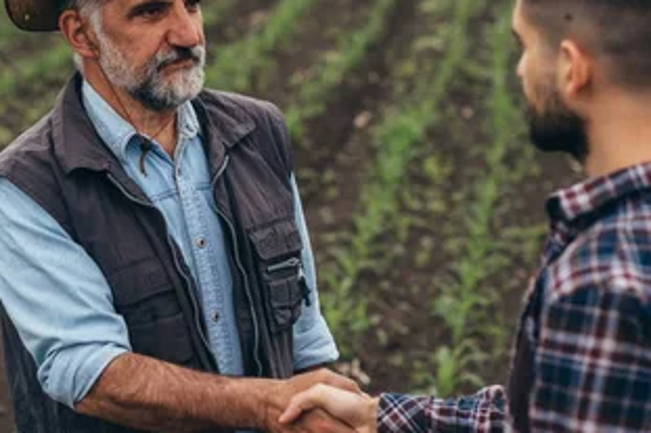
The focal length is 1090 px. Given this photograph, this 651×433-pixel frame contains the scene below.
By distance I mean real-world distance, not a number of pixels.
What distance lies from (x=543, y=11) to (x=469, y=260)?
5.19 metres

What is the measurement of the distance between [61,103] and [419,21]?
11292mm

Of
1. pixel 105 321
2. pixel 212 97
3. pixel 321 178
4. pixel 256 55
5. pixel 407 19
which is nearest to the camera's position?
pixel 105 321

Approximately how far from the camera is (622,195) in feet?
5.50

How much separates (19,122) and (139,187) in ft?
23.8

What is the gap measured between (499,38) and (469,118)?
9.23 feet

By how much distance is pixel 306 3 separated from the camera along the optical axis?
13.7 metres

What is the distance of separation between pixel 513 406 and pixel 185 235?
3.19ft

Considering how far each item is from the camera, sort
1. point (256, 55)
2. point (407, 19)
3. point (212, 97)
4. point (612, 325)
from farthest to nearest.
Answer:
point (407, 19), point (256, 55), point (212, 97), point (612, 325)

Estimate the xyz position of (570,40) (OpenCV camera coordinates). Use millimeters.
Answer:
(384, -277, 1752)

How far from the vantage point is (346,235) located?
7.17 m

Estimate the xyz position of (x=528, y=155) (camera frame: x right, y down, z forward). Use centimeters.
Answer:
(162, -49, 891)

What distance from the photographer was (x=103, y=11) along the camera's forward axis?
2.52 metres

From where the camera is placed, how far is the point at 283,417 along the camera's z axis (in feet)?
7.45

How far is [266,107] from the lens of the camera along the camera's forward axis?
2.79 m

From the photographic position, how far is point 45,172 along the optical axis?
232 centimetres

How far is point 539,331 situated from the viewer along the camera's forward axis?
1.69 metres

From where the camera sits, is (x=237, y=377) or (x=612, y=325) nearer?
(x=612, y=325)

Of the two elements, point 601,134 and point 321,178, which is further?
point 321,178

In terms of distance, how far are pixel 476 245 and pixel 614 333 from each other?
5568mm

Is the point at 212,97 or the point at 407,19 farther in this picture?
the point at 407,19

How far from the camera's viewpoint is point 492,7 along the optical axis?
46.5 feet

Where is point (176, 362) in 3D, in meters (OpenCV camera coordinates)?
(-0.32, 0.32, 2.36)
